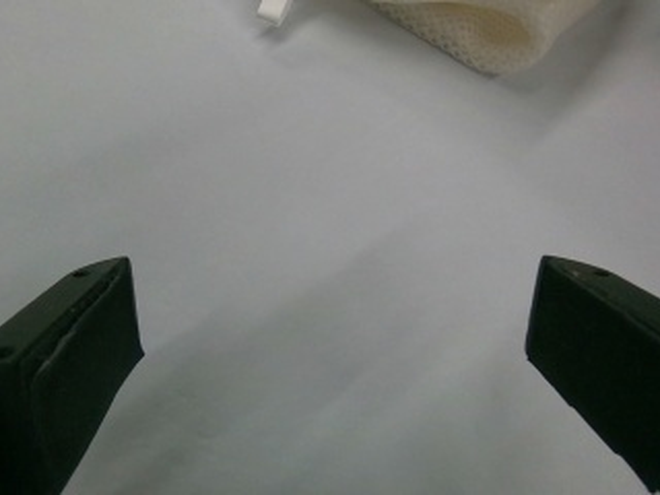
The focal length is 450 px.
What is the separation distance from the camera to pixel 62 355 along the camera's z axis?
0.203 ft

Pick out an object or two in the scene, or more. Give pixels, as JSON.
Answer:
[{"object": "small white tag", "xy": [273, 11]}, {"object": "folded mesh cloth", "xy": [479, 31]}]

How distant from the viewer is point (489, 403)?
0.140 m

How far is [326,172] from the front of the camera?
16.6 centimetres

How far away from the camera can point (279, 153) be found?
0.541ft

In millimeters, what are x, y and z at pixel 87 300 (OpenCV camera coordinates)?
(-41, 9, 72)

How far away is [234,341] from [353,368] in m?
0.036

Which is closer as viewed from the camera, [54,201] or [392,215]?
[54,201]

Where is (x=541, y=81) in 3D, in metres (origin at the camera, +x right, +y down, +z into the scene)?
(0.099, -0.078, 0.220)

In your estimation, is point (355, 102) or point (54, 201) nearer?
point (54, 201)

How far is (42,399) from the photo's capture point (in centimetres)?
5.7

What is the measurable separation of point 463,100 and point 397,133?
0.134ft

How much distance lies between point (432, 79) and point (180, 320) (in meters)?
0.151

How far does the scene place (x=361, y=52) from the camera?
0.201 metres

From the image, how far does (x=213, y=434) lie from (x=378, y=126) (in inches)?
5.07

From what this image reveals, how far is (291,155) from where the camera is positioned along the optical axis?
165 millimetres

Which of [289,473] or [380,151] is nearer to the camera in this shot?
[289,473]

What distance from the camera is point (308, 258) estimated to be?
148mm
